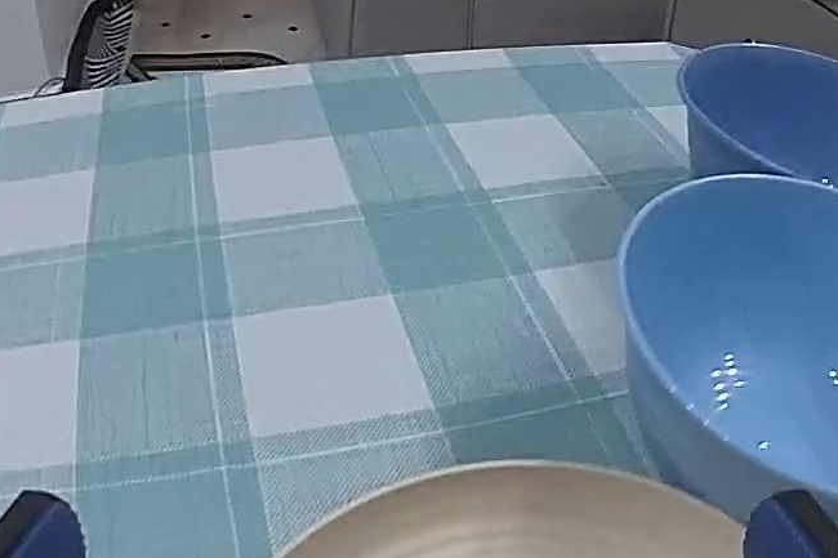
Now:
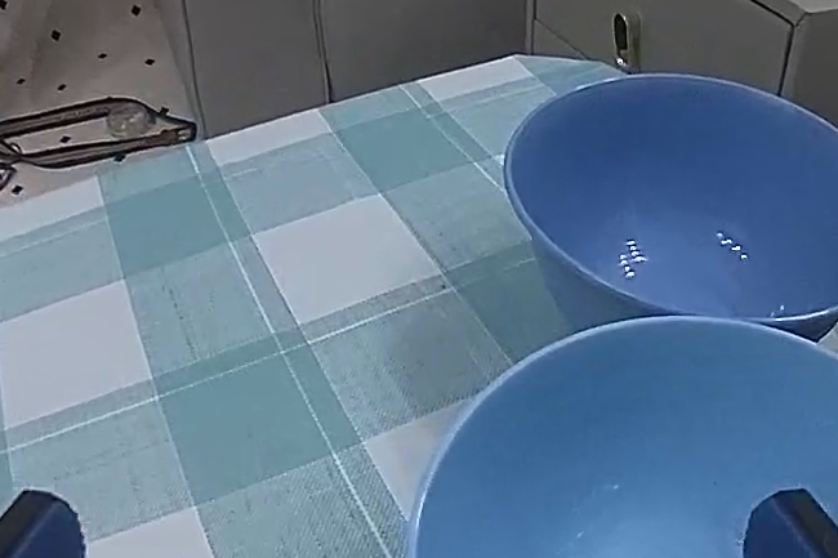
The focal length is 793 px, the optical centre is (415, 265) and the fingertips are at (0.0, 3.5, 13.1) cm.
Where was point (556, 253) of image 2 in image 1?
[718, 130]
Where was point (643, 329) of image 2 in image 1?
[774, 182]
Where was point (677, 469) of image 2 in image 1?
[789, 307]
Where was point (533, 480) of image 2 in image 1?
[682, 285]
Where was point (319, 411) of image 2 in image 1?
[499, 247]
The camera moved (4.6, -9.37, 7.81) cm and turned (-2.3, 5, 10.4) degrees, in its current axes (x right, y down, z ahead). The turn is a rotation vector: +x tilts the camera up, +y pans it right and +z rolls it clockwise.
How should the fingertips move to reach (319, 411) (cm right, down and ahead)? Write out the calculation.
Match in image 1: (499, 247)
Lens distortion: small
Corrected for the turn = (499, 247) rotated by (2.3, -5, -10.4) degrees = (422, 207)
Parallax in y = 207 − 411 = -204 px
Pixels from centre = 207 − 265 = -58 px
Depth = (focal length × move down − pixels from centre × move ahead) ÷ parallax = (793 × (-9.37) − (-58) × 7.81) ÷ (-204) = (-7430.41 − (-452.98)) ÷ (-204) = -6977.43 ÷ (-204) = 34.2 cm
Right of the camera = (x − centre x) × depth ÷ focal length = (319 − 415) × 34.2 ÷ 793 = -4.1 cm
Down from the camera = (y − centre y) × depth ÷ focal length = (411 − 265) × 34.2 ÷ 793 = 6.3 cm
Offset = (right, down, depth) − fingertips = (-4.1, 6.3, 34.2) − (0.0, 3.5, 13.1) = (-4.1, 2.8, 21.1) cm
Between the fingers? no
